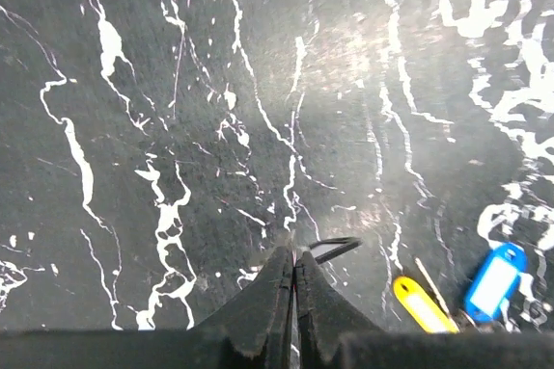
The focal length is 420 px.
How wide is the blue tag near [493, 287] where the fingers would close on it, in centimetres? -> approximately 2.4 cm
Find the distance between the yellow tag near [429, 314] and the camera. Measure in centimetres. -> approximately 24.3 cm
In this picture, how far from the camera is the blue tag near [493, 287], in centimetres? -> approximately 24.3 cm
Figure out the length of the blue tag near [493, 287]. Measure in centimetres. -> approximately 5.1 cm
